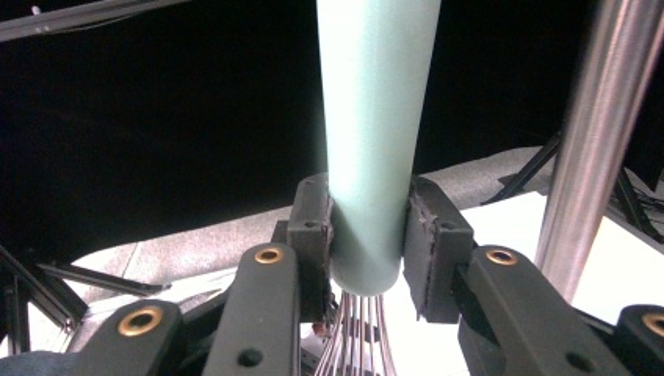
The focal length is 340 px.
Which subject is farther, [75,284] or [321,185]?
[75,284]

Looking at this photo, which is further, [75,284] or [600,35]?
[75,284]

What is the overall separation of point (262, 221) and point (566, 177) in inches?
61.86

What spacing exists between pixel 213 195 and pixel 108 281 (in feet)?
1.720

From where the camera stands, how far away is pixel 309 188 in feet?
0.319

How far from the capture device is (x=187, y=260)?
4.977 ft

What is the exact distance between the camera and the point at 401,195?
0.089 meters

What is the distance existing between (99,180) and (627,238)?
4.424ft

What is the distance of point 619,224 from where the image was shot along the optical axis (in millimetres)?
465

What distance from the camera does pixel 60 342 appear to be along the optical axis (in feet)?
3.750

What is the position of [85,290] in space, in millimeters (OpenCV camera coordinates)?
(-1066, 447, 1464)

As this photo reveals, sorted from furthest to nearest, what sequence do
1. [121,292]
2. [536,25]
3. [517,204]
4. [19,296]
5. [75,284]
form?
[75,284] > [121,292] > [536,25] > [19,296] > [517,204]

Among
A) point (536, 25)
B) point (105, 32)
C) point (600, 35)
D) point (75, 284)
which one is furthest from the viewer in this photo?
point (75, 284)

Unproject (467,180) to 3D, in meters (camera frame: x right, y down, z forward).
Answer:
(0.637, -0.031, 1.592)

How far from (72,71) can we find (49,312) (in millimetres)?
805

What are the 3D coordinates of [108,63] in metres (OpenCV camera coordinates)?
(-0.616, -0.344, 0.935)

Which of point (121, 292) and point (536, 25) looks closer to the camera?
point (536, 25)

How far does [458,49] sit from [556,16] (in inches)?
14.33

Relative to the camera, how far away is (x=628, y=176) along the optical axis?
4.057 feet

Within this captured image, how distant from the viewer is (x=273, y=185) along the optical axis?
135.6 centimetres

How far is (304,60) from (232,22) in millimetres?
243

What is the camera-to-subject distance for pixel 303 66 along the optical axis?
1.103 metres

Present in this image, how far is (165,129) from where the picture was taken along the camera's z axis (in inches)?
43.04
